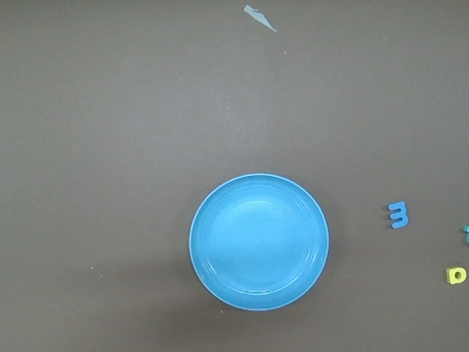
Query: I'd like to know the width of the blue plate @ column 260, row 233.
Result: 19.6 centimetres.
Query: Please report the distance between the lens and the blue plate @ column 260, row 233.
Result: 55.9 centimetres.
